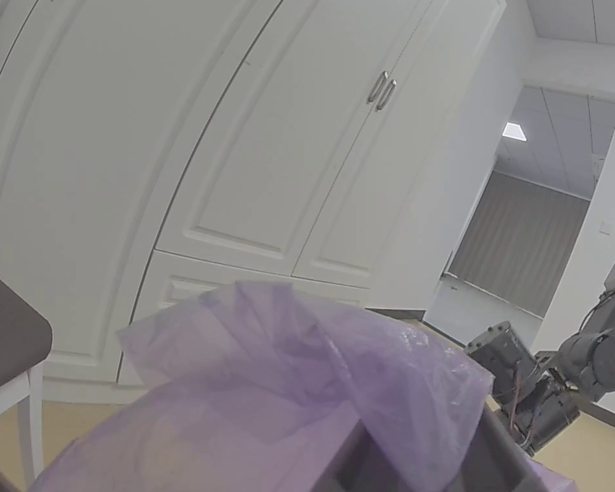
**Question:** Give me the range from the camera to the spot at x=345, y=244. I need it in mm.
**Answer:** About 1098 millimetres from the camera.

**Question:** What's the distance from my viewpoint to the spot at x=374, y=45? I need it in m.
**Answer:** 0.818 metres, roughly.

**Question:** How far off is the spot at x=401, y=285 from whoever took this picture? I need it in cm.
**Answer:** Close to 246.5 centimetres.

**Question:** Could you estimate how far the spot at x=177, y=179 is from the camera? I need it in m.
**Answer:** Roughly 0.719 metres.

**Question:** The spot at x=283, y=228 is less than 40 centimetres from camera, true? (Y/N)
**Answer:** N.

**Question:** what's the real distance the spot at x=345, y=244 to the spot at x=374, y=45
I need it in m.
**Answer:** Close to 0.613 metres.

